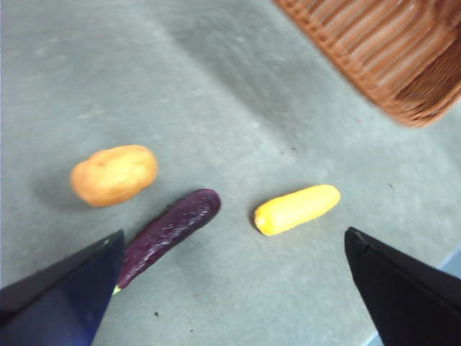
Q: Tell me how much farther the gripper must advance to line up with the eggplant @ <194, 210>. No need to be exact.
A: 21 centimeters.
Q: How much up or down, in tool terms, separates the jaws' aim from the basket @ <420, 81>? No need to be exact.
A: Up by 4 centimeters.
Q: Tell me how far into the scene the basket @ <420, 81> sits, measured from the camera. No need to be exact.
A: 38 centimeters.
Q: The yellow corn cob @ <285, 212> sits on which side of the fingers, left or right?
A: Right.
